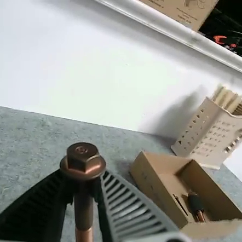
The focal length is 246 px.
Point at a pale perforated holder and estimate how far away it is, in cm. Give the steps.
Location: (215, 132)
Edge pixels: (193, 114), (237, 145)
Span in pixels = √((237 − 193)² + (145 − 114)²) = 54 px
Physical span ≈ 14.2 cm
Distance from the camera = focal length × physical span ÷ span in pixels = 246 × 14.2 ÷ 54 = 64.7 cm
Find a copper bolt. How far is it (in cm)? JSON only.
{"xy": [83, 181], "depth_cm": 11.4}
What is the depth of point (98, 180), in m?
0.115
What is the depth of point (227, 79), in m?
0.656
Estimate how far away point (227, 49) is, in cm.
56.9
